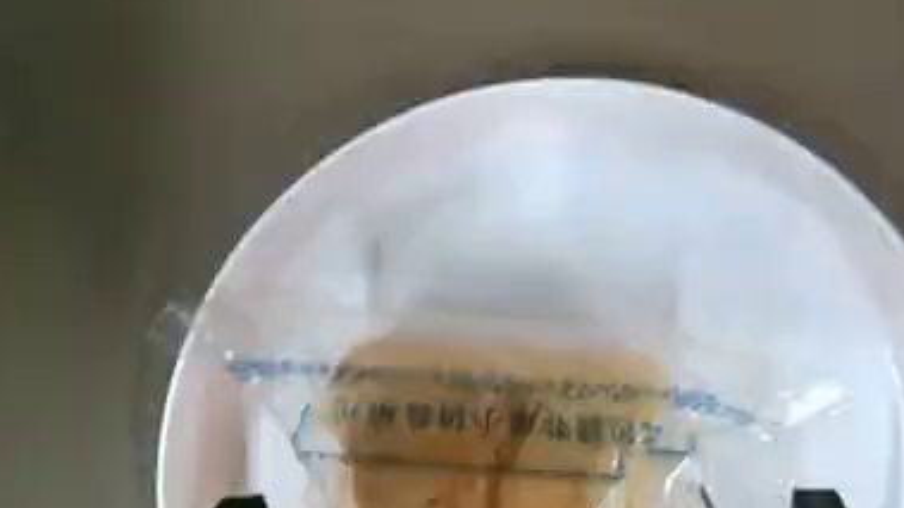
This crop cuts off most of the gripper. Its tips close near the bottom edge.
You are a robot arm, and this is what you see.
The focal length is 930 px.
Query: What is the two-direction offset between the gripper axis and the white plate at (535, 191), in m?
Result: Left: 0.004 m; up: 0.044 m.
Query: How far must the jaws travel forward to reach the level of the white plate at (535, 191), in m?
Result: 0.068 m.
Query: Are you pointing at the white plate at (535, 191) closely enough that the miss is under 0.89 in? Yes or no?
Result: No.
